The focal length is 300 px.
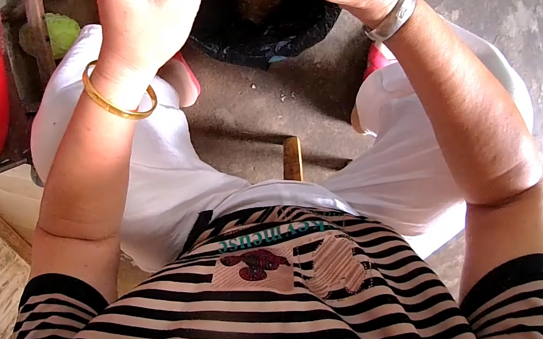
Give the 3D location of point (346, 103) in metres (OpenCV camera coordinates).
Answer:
(0.185, -0.154, 0.711)

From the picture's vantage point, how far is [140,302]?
199 millimetres

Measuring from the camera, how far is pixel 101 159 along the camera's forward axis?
0.210 metres

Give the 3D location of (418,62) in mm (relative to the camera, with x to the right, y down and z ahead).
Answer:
(108, -72, 189)

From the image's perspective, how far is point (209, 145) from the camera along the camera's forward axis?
0.808 metres

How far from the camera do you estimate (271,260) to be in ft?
0.835

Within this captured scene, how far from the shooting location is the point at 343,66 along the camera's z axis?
66.1cm

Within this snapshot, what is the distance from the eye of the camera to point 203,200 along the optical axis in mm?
409

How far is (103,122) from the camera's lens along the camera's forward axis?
0.631 feet

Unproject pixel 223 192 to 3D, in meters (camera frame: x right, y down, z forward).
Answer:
(-0.071, 0.034, 0.444)

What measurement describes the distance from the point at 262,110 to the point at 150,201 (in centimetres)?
45.6

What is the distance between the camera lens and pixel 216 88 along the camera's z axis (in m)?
0.719

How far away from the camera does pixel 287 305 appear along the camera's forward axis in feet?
0.646
